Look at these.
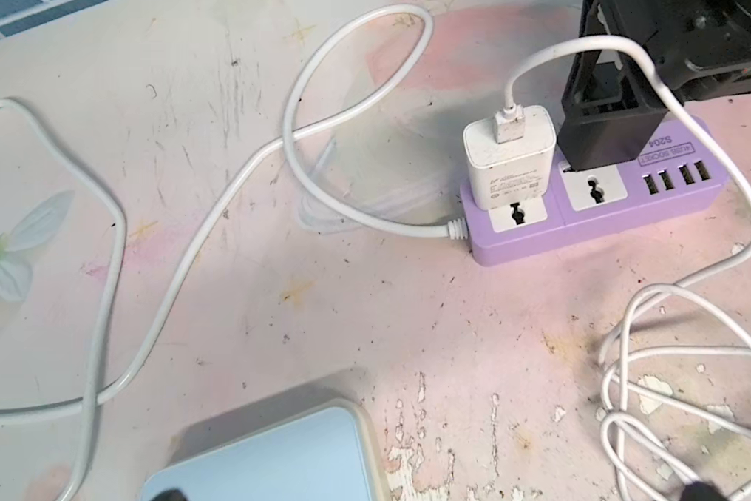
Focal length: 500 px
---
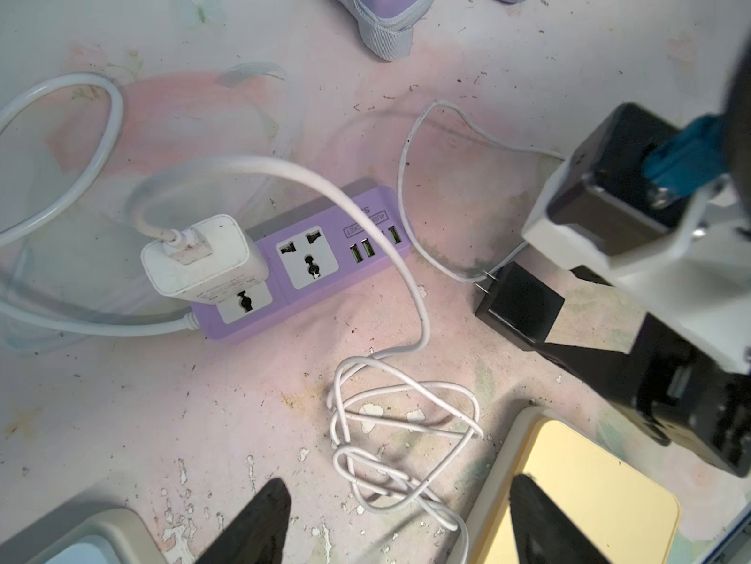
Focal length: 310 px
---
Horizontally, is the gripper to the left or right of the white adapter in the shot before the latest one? left
